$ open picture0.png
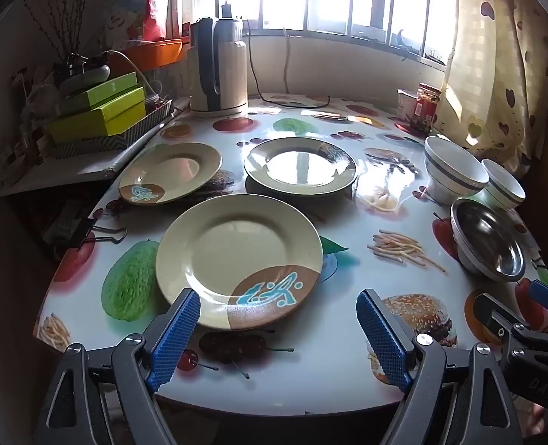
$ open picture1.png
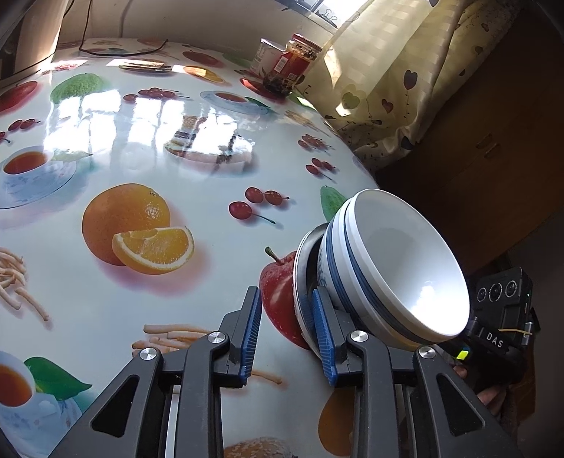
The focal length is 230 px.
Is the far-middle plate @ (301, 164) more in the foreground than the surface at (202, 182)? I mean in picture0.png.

Nope

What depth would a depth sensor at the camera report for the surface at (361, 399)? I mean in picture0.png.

About 0.117 m

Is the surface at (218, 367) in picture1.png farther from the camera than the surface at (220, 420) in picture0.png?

Nope

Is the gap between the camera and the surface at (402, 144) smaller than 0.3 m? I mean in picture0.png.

Nope

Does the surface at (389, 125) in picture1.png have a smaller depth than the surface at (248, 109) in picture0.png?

Nope

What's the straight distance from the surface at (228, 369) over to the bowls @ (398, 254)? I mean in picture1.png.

About 0.144 m

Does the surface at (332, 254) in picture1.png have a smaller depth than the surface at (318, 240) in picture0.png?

Yep

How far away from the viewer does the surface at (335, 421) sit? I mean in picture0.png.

About 0.112 m

